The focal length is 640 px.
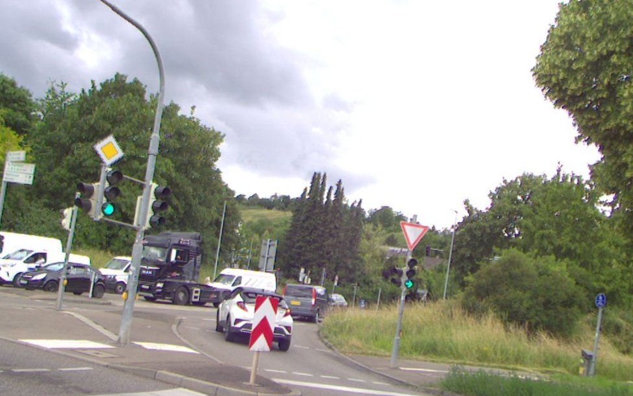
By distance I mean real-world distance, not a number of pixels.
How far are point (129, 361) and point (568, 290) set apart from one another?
833 inches

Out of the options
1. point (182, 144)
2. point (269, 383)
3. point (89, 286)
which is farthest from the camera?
point (182, 144)

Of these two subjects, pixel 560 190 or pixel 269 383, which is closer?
pixel 269 383

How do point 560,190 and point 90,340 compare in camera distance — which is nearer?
point 90,340

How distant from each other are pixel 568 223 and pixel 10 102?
5397cm

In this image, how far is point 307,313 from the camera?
3162 centimetres

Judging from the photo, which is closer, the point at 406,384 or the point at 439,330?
the point at 406,384

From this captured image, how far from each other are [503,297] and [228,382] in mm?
19516

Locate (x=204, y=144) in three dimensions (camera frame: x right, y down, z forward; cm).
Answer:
(-1101, -494, 6343)

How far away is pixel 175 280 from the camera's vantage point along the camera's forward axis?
1288 inches

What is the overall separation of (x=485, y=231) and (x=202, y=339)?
31.4 m

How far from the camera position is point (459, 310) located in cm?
2715

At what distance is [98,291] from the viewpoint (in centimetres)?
2926

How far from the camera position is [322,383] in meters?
11.7

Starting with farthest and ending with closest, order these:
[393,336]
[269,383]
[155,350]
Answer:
[393,336], [155,350], [269,383]

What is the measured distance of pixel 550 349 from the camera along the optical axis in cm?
2341

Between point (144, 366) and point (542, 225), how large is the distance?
1171 inches

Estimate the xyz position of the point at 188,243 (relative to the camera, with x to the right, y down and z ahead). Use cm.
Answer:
(-676, 232, 3346)

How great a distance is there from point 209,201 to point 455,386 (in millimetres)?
55351

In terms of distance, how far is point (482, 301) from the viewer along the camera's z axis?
27.2 m

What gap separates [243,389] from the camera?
837cm

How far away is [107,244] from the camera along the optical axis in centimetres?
5612

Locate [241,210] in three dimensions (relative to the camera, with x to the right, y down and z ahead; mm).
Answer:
(-8666, 1452, 73443)
